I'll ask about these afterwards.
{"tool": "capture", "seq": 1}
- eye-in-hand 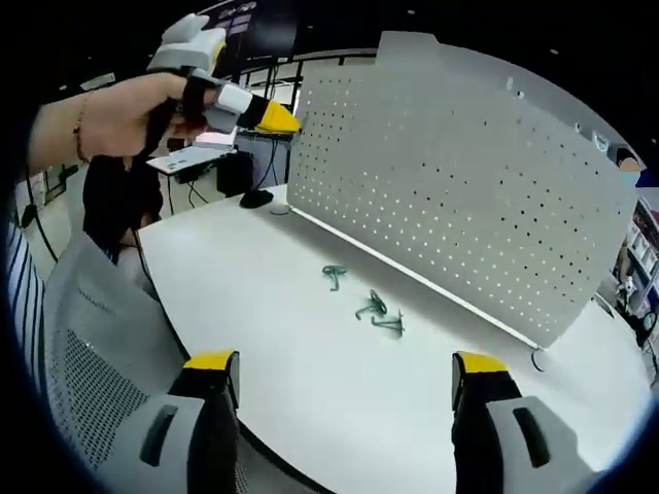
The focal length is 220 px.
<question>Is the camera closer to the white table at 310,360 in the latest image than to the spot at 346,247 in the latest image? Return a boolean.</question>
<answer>True</answer>
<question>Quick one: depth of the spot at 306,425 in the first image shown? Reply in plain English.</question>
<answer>The z-distance from the camera to the spot at 306,425 in the first image shown is 0.166 metres.</answer>
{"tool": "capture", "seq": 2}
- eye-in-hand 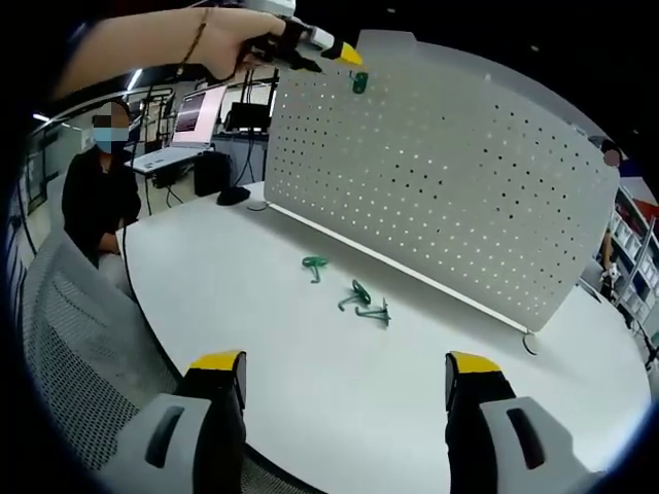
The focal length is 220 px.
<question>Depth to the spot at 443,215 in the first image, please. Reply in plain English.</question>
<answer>From the lens, the spot at 443,215 in the first image is about 0.330 metres away.</answer>
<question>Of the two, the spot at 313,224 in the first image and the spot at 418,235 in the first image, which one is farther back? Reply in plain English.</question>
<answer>Comparing the spot at 418,235 in the first image and the spot at 313,224 in the first image, the more distant object is the spot at 313,224 in the first image.</answer>
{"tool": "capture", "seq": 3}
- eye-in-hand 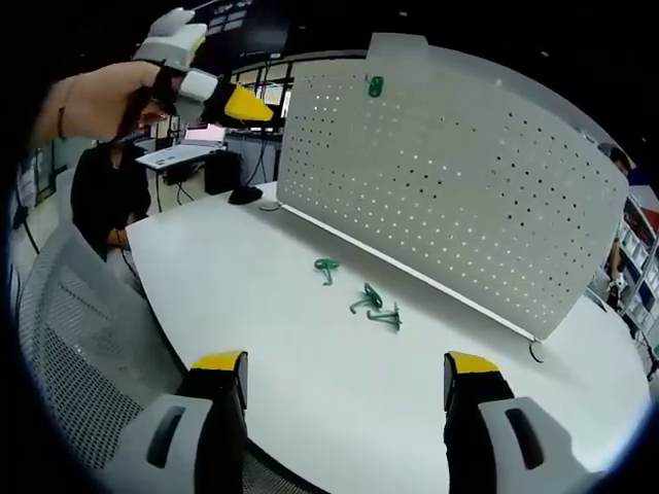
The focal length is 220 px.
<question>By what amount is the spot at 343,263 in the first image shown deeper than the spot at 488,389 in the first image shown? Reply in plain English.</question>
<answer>The camera's distance to the spot at 343,263 in the first image shown is greater than its distance to the spot at 488,389 in the first image shown by 0.348 metres.</answer>
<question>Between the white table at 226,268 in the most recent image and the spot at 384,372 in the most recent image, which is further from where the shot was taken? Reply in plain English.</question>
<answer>Of the spot at 384,372 in the most recent image and the white table at 226,268 in the most recent image, the more distant from the viewpoint is the white table at 226,268 in the most recent image.</answer>
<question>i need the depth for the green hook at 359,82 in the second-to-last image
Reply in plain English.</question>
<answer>The z-distance from the camera to the green hook at 359,82 in the second-to-last image is 0.298 metres.</answer>
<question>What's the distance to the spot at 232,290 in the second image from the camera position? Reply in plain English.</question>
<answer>The estimated depth of the spot at 232,290 in the second image from the camera is 0.277 metres.</answer>
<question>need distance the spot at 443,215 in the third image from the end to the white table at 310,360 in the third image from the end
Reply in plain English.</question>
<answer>The actual distance between the spot at 443,215 in the third image from the end and the white table at 310,360 in the third image from the end is close to 0.297 metres.</answer>
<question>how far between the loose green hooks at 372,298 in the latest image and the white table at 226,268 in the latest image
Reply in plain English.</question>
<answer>distance from the loose green hooks at 372,298 in the latest image to the white table at 226,268 in the latest image is roughly 0.232 metres</answer>
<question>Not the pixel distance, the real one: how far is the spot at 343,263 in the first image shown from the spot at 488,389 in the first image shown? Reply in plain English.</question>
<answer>The spot at 343,263 in the first image shown and the spot at 488,389 in the first image shown sit about 0.355 metres from each other.</answer>
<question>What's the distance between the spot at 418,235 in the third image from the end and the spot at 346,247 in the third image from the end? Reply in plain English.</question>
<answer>The spot at 346,247 in the third image from the end lies at a distance from the spot at 418,235 in the third image from the end of about 0.154 metres.</answer>
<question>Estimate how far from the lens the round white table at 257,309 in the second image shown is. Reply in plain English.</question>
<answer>From where the picture was taken, the round white table at 257,309 in the second image shown is about 0.263 metres away.</answer>
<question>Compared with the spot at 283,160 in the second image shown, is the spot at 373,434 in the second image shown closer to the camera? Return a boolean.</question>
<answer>True</answer>
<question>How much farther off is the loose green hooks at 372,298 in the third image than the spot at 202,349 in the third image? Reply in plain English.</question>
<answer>The distance from the camera to the loose green hooks at 372,298 in the third image exceeds that to the spot at 202,349 in the third image by 0.126 metres.</answer>
